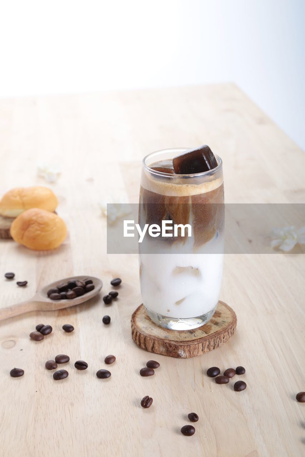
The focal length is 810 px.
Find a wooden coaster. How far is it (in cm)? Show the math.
Pixel: (185, 337)
Edges: (132, 337), (235, 329)
Size in the image = sqrt((235 - 132)^2 + (337 - 329)^2) = 103 px
Actual size ≈ 8.7 cm
Distance from the camera = focal length * actual size / size in the image = 810 * 8.7 / 103 = 68.4 cm
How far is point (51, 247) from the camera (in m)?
0.845
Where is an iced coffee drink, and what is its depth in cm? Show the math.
Pixel: (181, 252)
Edges: (180, 329), (182, 149)
Size in the image = sqrt((182 - 180)^2 + (329 - 149)^2) = 180 px
Actual size ≈ 14.6 cm
Distance from the camera = focal length * actual size / size in the image = 810 * 14.6 / 180 = 65.7 cm
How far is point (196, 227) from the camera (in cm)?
65.2
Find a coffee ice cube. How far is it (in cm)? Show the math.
Pixel: (195, 161)
Edges: (173, 166), (214, 156)
Size in the image = sqrt((214 - 173)^2 + (166 - 156)^2) = 42 px
Actual size ≈ 3.3 cm
Distance from the camera = focal length * actual size / size in the image = 810 * 3.3 / 42 = 63.6 cm
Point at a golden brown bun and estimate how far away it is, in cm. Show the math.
Pixel: (39, 229)
Edges: (10, 226), (66, 232)
Size in the image = sqrt((66 - 10)^2 + (232 - 226)^2) = 56 px
Actual size ≈ 5.8 cm
Distance from the camera = focal length * actual size / size in the image = 810 * 5.8 / 56 = 83.9 cm
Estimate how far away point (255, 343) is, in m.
0.691
